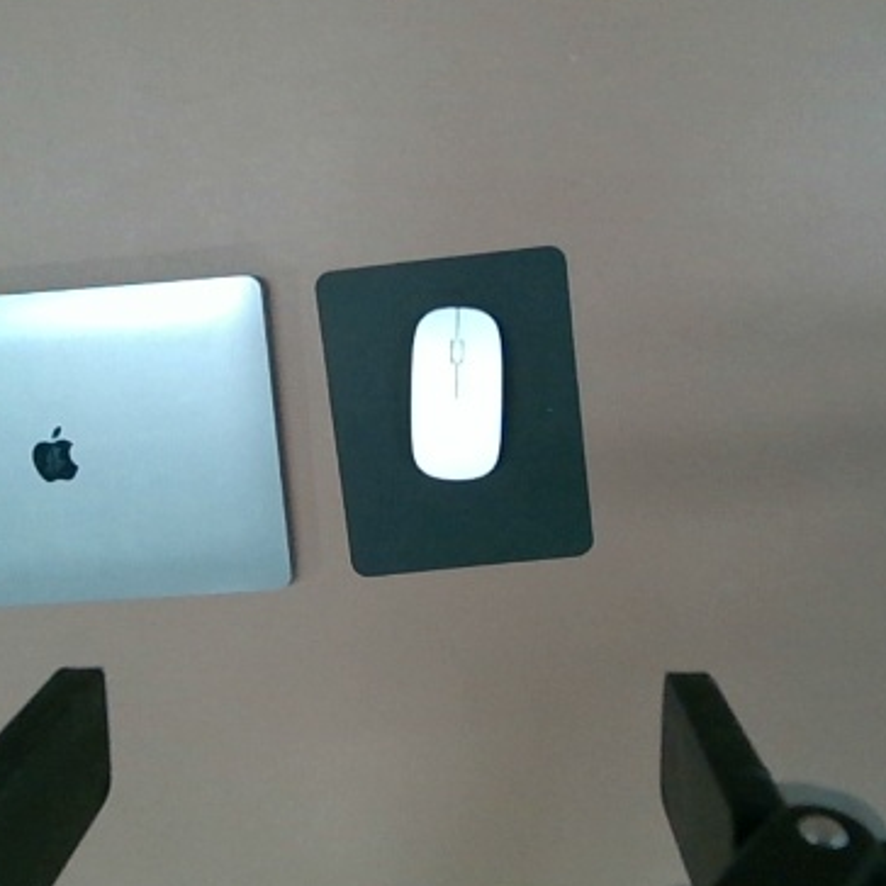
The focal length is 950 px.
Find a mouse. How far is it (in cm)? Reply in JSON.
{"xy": [458, 393], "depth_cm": 61.1}
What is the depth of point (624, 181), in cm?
60.9
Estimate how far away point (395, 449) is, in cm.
63.4
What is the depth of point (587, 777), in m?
0.662
